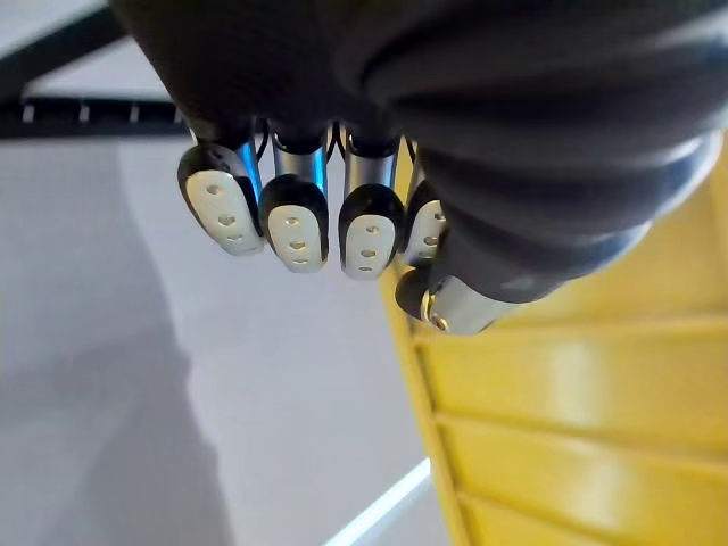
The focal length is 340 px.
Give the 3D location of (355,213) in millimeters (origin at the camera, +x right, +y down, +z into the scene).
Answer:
(-5, -25, 113)

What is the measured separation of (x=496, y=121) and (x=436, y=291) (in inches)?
2.39

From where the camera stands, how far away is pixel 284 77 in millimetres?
63

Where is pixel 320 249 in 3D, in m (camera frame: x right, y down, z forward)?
(-0.019, -0.015, 0.131)

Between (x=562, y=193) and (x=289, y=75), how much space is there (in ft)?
0.173

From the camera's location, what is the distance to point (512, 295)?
0.083 meters

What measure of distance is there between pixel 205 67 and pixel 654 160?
0.251 ft

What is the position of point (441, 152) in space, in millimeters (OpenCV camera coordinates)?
(14, -26, 65)

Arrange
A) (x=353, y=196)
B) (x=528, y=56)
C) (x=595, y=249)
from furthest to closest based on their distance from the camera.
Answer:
(x=353, y=196) → (x=595, y=249) → (x=528, y=56)

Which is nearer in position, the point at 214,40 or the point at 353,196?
the point at 214,40

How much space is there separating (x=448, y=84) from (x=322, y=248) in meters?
0.088

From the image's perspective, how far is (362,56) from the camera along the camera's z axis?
55 millimetres

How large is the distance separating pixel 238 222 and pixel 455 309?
7.6 cm

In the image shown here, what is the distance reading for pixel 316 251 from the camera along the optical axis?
13.0 centimetres

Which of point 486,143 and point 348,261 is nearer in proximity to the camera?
point 486,143

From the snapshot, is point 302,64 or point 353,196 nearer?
point 302,64

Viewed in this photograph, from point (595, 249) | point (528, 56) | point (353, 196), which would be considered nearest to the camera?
point (528, 56)

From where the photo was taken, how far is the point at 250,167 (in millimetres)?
121

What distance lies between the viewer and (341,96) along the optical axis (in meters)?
0.067

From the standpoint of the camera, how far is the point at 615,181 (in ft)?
0.169

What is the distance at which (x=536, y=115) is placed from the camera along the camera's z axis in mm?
48

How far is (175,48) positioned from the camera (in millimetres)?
60
